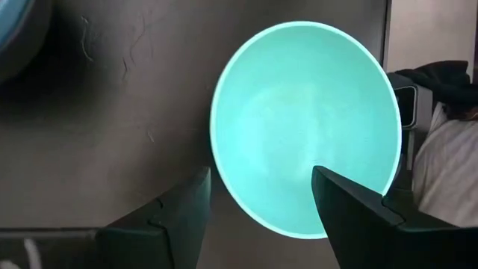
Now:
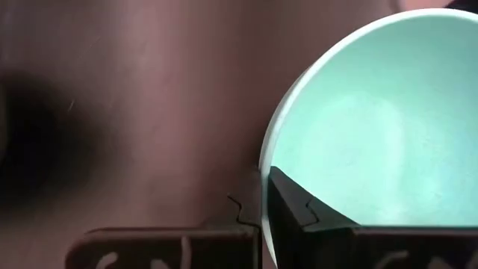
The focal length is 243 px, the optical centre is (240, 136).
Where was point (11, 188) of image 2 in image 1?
[24, 93]
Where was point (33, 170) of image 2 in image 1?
[49, 84]
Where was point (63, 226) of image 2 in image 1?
[64, 140]
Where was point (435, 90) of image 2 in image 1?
[383, 119]
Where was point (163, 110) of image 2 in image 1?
[176, 70]
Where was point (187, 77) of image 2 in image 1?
[204, 49]
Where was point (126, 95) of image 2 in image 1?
[149, 47]
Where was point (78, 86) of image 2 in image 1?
[109, 25]
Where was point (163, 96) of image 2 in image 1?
[180, 59]
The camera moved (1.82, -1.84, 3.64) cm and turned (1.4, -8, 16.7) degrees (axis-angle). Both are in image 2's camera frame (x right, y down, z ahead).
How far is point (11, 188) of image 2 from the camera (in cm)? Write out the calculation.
Same point in image 1: (24, 93)
Lens distortion: small
With the camera's turn undone = (24, 93) rotated by (-1.4, 8, -16.7) degrees = (76, 156)
Parallax in x = 76 - 11 = 65 px
Pixels from centre = 76 - 240 = -164 px
Depth = (focal length * move right - pixels from centre * move ahead) / parallax = (243 * 1.82 - (-164) * 3.64) / 65 = (442.26 - (-596.96)) / 65 = 1039.22 / 65 = 16.0 cm
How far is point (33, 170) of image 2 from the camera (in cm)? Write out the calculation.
Same point in image 1: (49, 84)
Lens distortion: small
With the camera's turn undone = (49, 84) rotated by (-1.4, 8, -16.7) degrees = (94, 142)
Parallax in x = 94 - 33 = 61 px
Pixels from centre = 94 - 240 = -146 px
Depth = (focal length * move right - pixels from centre * move ahead) / parallax = (243 * 1.82 - (-146) * 3.64) / 61 = (442.26 - (-531.44)) / 61 = 973.7 / 61 = 16.0 cm
